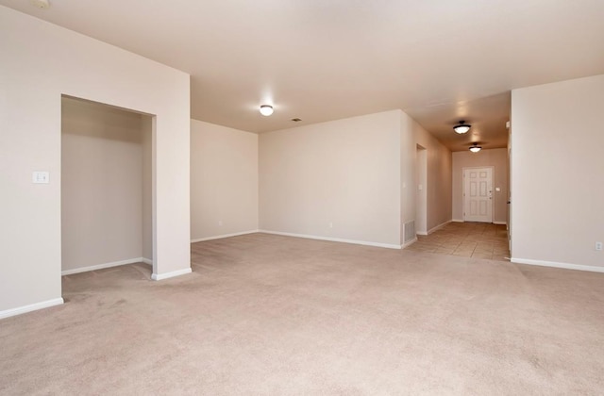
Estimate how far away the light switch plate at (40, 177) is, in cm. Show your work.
Endpoints: (32, 177), (49, 177)
Real size: about 16.3 cm
Size in the image = 49 - 32 = 17 px
Focal length: about 290 px
Distance = focal length * real size / size in the image = 290 * 16.3 / 17 = 278.1 cm
